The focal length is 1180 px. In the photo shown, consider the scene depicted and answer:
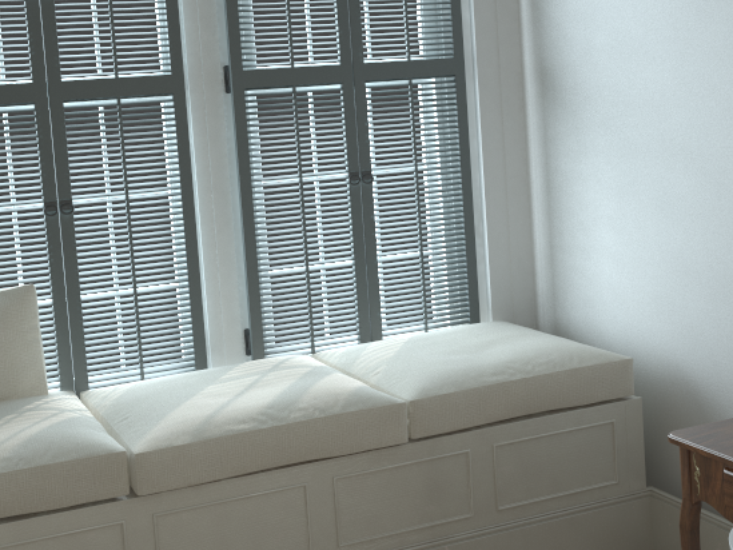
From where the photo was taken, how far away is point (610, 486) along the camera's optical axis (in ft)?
12.1

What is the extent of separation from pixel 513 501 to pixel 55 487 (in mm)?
1339

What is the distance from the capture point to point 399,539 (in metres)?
3.40

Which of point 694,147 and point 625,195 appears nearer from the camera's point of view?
point 694,147

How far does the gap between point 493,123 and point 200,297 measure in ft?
4.05

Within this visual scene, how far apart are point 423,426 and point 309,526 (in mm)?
421

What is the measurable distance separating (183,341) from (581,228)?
4.56ft

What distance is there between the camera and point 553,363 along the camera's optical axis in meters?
3.59

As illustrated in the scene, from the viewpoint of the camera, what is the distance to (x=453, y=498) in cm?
346

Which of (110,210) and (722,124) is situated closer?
(722,124)

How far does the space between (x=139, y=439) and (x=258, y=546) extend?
17.3 inches

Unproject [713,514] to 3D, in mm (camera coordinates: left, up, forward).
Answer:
(-1002, -689, 3489)

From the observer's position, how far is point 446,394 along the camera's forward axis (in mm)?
3406

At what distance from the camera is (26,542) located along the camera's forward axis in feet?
9.73

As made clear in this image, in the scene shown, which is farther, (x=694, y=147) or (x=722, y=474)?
(x=694, y=147)

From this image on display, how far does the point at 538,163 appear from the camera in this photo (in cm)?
424

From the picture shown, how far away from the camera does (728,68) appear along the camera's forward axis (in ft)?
10.8

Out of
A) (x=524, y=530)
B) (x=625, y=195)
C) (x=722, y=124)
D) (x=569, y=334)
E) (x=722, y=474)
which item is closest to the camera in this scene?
(x=722, y=474)

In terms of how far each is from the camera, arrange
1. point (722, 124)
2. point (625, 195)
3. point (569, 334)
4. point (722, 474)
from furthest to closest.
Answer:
point (569, 334), point (625, 195), point (722, 124), point (722, 474)

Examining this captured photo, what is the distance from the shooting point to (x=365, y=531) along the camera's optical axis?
336 centimetres

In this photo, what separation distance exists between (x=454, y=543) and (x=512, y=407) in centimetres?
42

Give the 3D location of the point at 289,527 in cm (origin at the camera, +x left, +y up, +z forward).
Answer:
(21, -68, 326)

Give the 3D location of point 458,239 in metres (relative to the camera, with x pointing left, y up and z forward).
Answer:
(-0.33, 0.13, 4.22)
